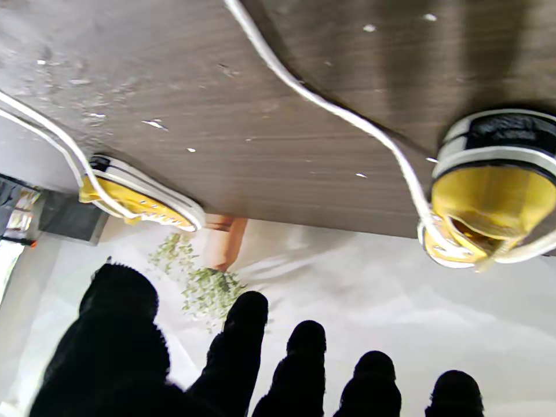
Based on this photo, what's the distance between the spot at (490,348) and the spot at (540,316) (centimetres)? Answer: 6.7 centimetres.
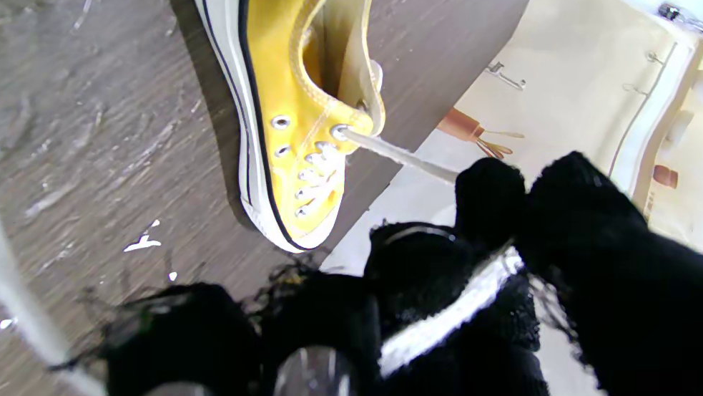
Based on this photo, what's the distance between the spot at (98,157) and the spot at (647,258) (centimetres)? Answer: 17.9 centimetres.
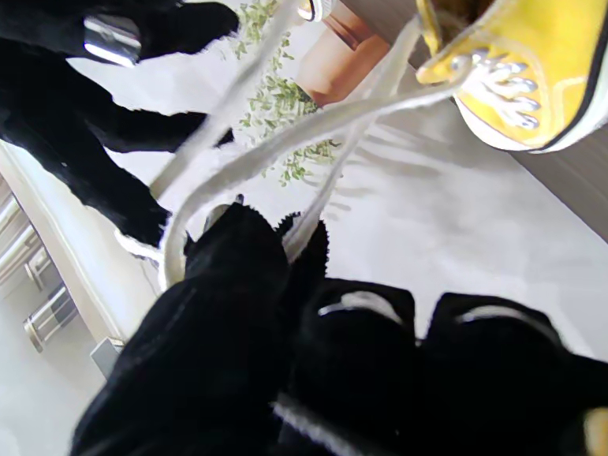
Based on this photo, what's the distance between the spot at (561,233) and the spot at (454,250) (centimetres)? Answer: 10.7 centimetres.
